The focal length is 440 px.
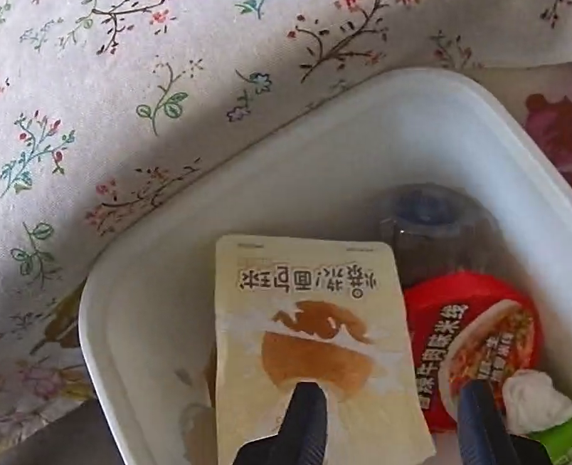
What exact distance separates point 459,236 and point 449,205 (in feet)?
0.06

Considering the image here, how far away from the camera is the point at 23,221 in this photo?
0.20m

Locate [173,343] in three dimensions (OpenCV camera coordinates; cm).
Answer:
(-6.3, 6.0, 26.1)

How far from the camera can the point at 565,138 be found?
227mm

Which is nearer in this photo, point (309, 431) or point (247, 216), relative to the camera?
point (309, 431)

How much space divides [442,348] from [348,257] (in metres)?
0.08

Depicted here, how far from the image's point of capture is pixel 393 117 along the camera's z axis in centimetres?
21.4

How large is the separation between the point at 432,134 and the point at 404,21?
0.06 m

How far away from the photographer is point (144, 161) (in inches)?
7.40

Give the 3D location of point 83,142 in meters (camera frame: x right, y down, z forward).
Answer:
(-0.090, -0.039, 0.201)

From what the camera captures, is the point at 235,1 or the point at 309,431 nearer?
the point at 309,431

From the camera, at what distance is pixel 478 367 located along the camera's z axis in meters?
0.26

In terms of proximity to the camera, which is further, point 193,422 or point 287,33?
point 193,422

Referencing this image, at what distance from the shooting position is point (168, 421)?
225mm

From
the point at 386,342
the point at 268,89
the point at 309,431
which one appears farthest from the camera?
the point at 386,342

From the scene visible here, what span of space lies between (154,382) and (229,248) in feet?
0.26

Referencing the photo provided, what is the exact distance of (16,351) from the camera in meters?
0.23

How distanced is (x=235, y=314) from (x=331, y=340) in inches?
1.85

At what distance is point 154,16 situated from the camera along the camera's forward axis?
0.681 feet

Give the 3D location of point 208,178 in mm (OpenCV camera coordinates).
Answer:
(-33, -22, 204)

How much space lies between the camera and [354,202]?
0.26m

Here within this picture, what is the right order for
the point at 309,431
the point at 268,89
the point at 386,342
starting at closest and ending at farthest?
the point at 309,431
the point at 268,89
the point at 386,342
